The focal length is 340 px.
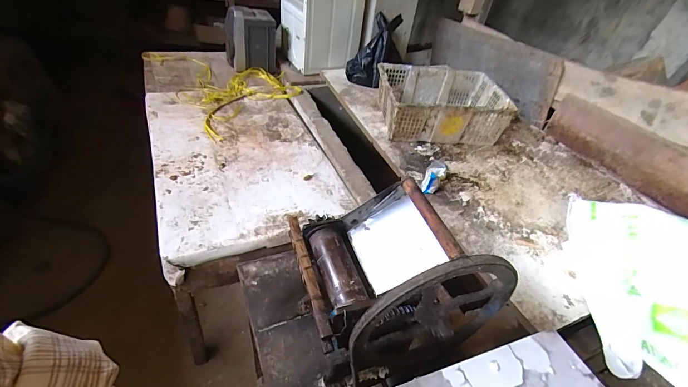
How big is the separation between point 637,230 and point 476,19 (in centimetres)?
145.1

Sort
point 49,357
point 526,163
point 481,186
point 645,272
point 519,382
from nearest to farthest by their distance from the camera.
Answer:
1. point 49,357
2. point 519,382
3. point 645,272
4. point 481,186
5. point 526,163

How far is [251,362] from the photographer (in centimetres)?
120.2

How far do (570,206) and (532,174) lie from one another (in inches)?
11.91

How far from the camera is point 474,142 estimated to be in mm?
1289

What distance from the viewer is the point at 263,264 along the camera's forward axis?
0.800m

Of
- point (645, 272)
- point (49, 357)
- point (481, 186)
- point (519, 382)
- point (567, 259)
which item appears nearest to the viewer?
point (49, 357)

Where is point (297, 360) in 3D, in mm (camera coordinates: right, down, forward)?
(-90, 325, 653)

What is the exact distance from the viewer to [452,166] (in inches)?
46.28

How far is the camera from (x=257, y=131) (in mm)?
1272

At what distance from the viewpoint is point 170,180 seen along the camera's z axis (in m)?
1.001

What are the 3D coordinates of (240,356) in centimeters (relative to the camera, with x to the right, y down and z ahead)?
(-37.4, 58.6, 120.8)

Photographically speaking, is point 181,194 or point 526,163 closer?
point 181,194

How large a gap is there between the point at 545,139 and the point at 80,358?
1.587 meters

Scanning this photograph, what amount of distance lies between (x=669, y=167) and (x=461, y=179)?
2.336 feet

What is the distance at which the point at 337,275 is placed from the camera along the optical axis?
1.692ft

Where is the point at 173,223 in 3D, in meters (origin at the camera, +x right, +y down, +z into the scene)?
(-0.445, 0.079, 0.878)

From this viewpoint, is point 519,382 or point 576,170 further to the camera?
point 576,170

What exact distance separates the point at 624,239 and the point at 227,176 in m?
1.077

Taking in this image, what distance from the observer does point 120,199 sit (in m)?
1.672

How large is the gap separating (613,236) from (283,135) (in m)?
1.047

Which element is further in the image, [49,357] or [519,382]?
[519,382]

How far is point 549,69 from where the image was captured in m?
1.383
